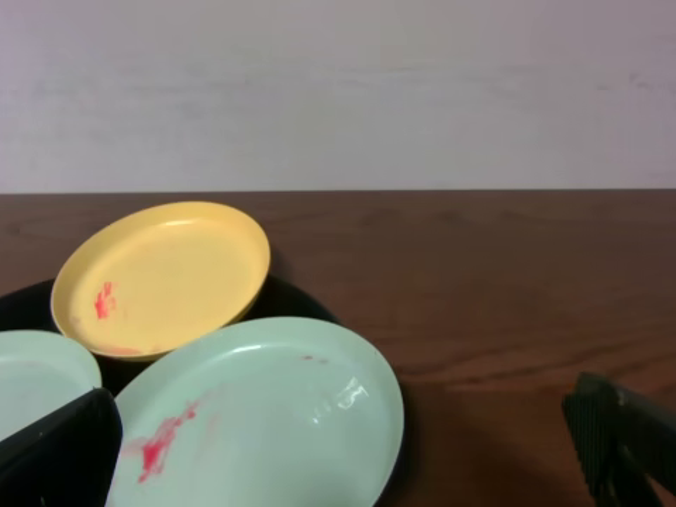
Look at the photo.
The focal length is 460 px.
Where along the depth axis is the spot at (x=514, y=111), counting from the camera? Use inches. Approximately 21.8 in.
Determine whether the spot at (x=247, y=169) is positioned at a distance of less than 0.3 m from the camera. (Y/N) N.
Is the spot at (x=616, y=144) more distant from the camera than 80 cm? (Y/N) N.
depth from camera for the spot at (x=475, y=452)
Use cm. Approximately 27.8 cm.
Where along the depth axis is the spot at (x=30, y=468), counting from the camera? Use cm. Approximately 6.9 cm.
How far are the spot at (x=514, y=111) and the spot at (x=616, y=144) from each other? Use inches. Approximately 5.4 in.
